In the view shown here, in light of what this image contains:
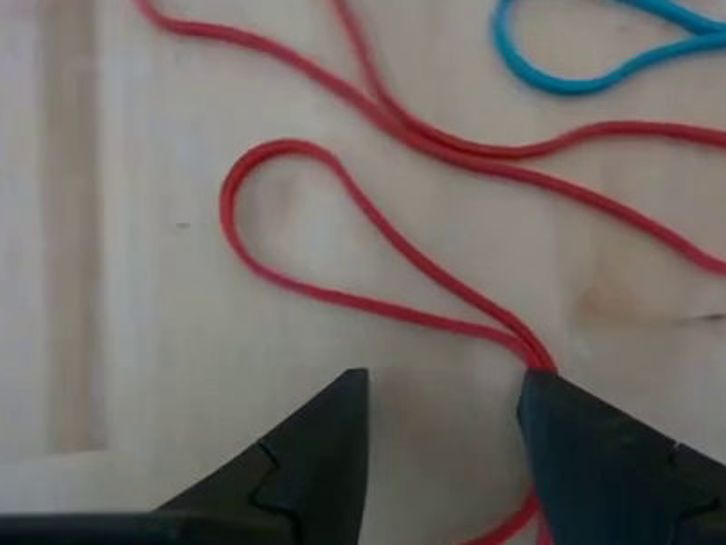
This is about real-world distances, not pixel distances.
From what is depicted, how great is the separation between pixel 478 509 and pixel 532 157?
69mm

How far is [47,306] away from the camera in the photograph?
11.1 centimetres

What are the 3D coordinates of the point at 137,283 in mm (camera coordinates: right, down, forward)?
(-42, 2, 112)

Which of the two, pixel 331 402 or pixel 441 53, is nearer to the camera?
pixel 331 402

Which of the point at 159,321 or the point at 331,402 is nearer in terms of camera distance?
the point at 331,402

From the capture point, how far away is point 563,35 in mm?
122

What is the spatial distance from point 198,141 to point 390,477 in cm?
7.4

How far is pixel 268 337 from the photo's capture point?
0.360 feet

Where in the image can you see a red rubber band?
[536,171]

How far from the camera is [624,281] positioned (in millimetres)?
112

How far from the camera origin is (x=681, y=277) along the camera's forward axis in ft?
0.367

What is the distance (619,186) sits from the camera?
0.379 feet

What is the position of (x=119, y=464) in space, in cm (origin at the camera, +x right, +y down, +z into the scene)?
(-4.4, 3.5, 10.5)

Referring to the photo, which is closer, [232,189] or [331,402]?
[331,402]

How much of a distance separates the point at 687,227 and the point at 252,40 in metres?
0.096

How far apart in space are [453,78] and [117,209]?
71 millimetres

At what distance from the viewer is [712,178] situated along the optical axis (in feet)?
0.380

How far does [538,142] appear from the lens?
0.116m
